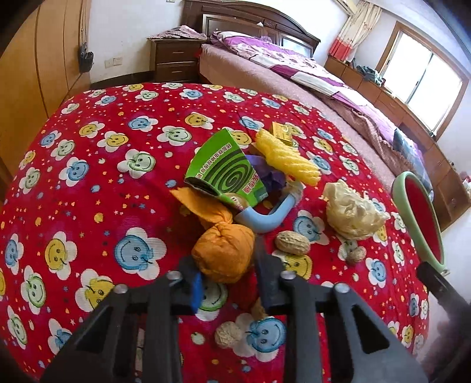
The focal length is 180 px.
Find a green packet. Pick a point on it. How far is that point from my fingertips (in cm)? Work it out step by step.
Where the fingertips would meet: at (233, 242), depth ≈ 13.1 cm
Green packet: at (220, 171), depth ≈ 13.6 cm
Forward = object depth - fingertip depth = 13.6 - 13.1 = 0.5 cm
Right of the fingertips ≈ -1.0 cm
Down from the fingertips ≈ -5.3 cm
Straight-line distance = sqrt(forward^2 + right^2 + down^2) = sqrt(0.5^2 + (-1.0)^2 + (-5.3)^2) = 5.4 cm
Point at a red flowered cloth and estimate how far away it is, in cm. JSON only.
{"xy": [90, 218], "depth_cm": 11.0}
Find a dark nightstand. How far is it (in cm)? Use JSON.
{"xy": [174, 60], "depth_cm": 118.0}
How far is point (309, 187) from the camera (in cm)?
18.6
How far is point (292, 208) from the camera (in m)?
0.16
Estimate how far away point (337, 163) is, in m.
0.23
